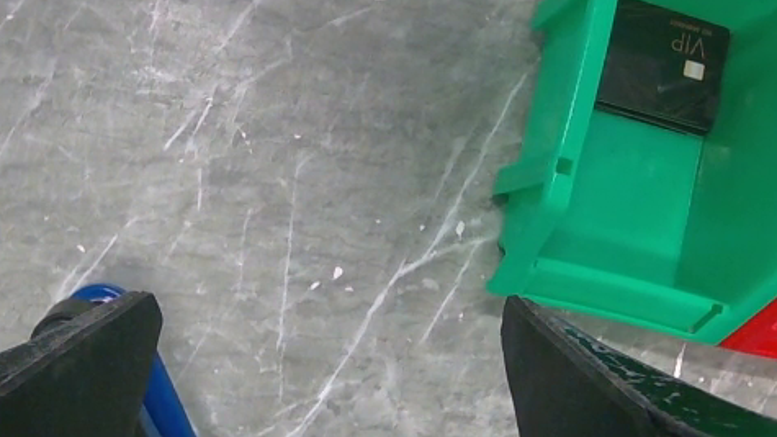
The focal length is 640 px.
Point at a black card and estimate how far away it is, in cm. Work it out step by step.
Position in the image: (666, 56)
Edge pixels: (649, 122), (679, 13)
Apparent size = sqrt((679 - 649)**2 + (122 - 13)**2) = 113 px
True size ~ 6.0 cm
Distance = focal length * true size / apparent size = 640 * 6.0 / 113 = 34.0 cm
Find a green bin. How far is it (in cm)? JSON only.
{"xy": [640, 223], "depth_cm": 34.2}
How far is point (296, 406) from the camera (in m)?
0.322
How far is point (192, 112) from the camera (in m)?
0.321
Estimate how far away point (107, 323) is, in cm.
12.2
